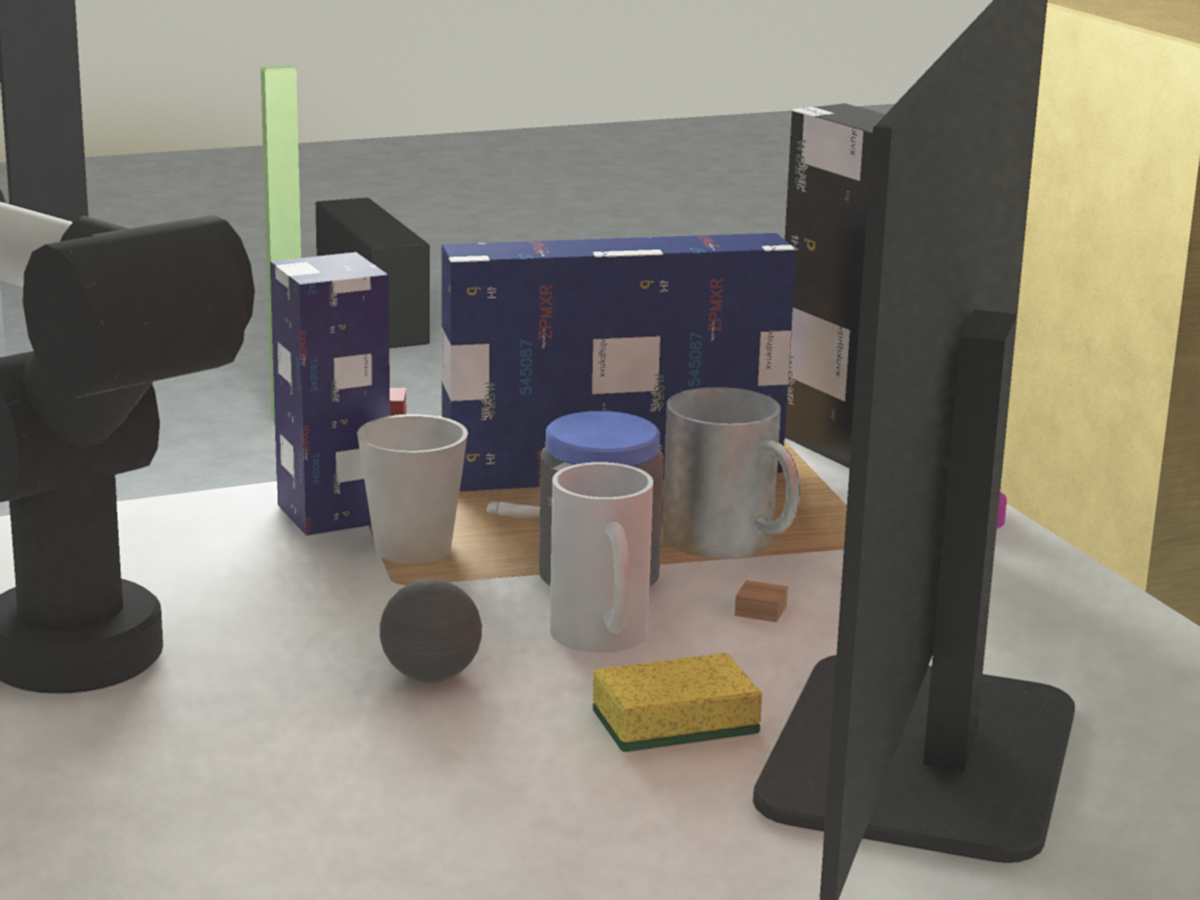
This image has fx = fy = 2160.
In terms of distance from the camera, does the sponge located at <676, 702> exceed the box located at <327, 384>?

No

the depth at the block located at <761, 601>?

Around 150 cm

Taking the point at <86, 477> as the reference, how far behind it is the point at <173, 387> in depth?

Around 279 cm

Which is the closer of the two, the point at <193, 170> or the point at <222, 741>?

The point at <222, 741>

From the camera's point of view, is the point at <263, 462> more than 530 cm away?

No

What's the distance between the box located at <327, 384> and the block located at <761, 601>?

Around 36 cm

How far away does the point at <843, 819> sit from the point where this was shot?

Around 101 cm

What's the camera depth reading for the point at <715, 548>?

Around 160 cm

